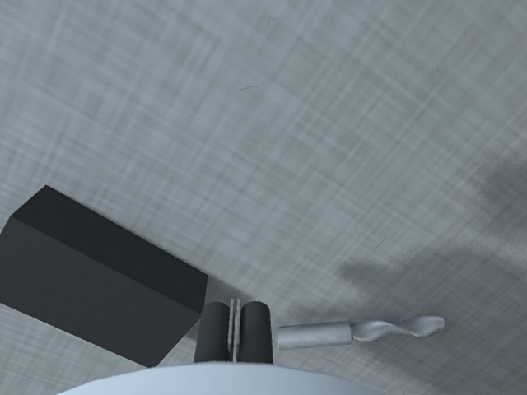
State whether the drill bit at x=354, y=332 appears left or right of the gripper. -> right
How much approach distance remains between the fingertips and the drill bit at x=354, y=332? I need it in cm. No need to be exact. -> 6
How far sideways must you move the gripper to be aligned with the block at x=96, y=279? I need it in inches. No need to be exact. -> 2 left
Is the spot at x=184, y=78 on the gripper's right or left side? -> left
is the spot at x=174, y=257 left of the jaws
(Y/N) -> Y
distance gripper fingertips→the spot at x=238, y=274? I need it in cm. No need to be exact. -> 8
